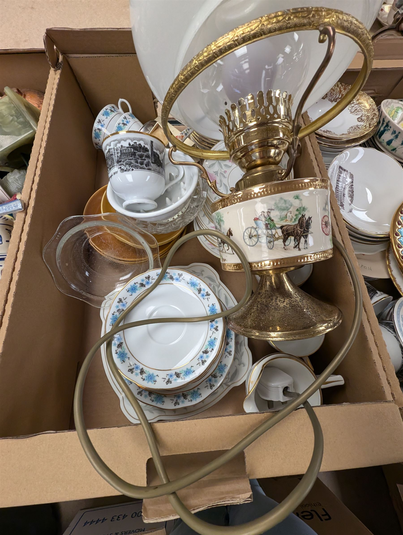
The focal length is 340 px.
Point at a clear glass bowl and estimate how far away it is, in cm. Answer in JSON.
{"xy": [98, 255], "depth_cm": 46.6}
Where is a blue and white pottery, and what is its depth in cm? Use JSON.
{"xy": [167, 341], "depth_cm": 40.1}
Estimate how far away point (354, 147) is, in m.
0.50
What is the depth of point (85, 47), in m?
0.45
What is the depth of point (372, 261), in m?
0.47
